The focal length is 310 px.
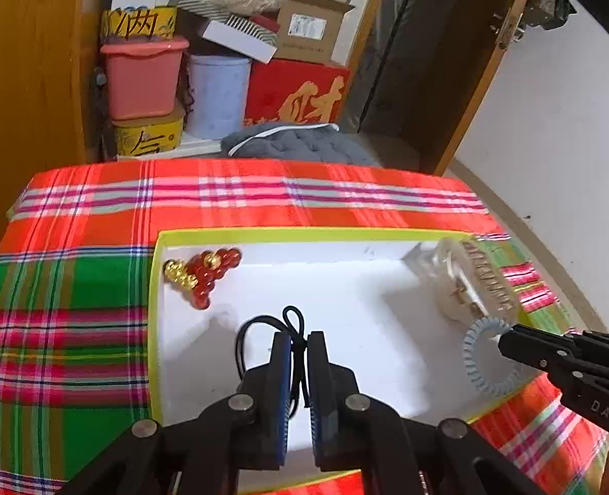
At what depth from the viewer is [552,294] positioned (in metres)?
0.310

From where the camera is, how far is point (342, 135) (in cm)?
94.3

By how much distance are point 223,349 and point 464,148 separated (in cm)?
208.5

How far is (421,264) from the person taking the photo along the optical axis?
26.7 cm

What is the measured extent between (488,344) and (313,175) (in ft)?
0.785

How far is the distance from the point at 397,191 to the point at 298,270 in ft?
0.639

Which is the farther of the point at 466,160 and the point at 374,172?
the point at 466,160

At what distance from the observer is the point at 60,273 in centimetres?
17.1

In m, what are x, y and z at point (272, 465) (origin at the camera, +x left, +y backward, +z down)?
(0.007, -0.060, 0.051)

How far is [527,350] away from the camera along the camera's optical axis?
0.157 meters

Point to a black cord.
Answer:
(292, 320)

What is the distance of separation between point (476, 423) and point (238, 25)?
92.2 centimetres

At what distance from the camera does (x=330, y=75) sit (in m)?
1.016

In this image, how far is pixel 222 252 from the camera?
0.187 metres

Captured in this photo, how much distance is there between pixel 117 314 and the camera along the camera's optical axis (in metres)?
0.168

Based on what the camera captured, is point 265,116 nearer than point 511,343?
No

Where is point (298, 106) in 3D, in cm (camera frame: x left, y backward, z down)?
(2.1, -104.8, -50.6)

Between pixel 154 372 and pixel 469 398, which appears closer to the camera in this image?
pixel 154 372
